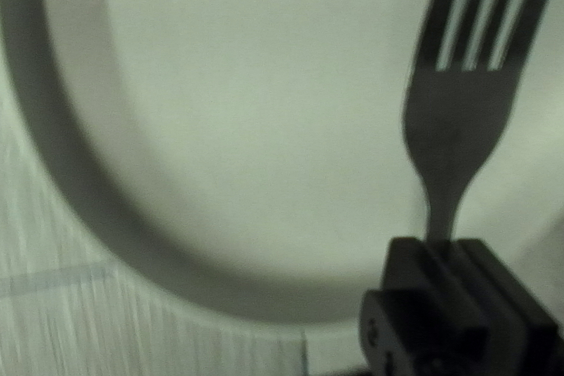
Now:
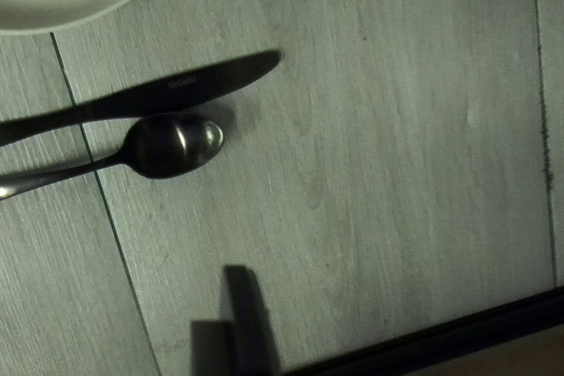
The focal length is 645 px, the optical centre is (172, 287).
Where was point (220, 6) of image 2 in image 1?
hidden
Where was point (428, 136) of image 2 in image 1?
out of view
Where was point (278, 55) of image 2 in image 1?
hidden
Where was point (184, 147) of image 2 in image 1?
out of view
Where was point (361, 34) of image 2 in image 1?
out of view
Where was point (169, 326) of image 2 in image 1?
out of view
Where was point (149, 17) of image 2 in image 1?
hidden
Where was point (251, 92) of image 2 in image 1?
hidden
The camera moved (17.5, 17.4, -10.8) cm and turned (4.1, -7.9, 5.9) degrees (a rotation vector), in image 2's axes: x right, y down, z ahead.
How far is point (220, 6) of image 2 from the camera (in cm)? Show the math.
Match in image 1: hidden, so can't triangulate
Depth by eye ≈ 39.4 cm
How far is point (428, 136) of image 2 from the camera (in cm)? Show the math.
Match in image 1: out of view, so can't triangulate
Depth by eye ≈ 43.6 cm
